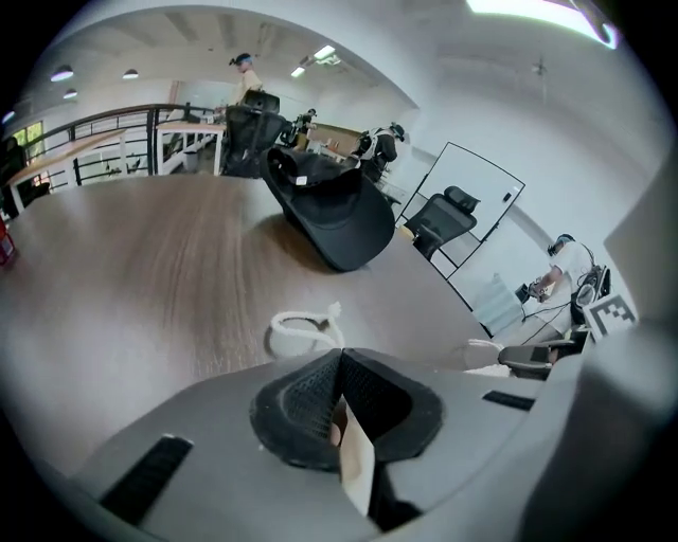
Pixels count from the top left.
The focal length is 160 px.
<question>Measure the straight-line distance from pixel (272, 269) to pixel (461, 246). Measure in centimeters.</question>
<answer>248.0 cm</answer>
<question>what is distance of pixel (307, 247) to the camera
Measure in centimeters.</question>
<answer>24.7 cm</answer>
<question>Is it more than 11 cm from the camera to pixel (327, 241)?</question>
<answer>yes</answer>
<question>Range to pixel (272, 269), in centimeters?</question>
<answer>18.7 cm</answer>
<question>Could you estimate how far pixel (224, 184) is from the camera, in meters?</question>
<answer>0.284 m</answer>
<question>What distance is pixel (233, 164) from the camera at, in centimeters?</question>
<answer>111.5 cm</answer>
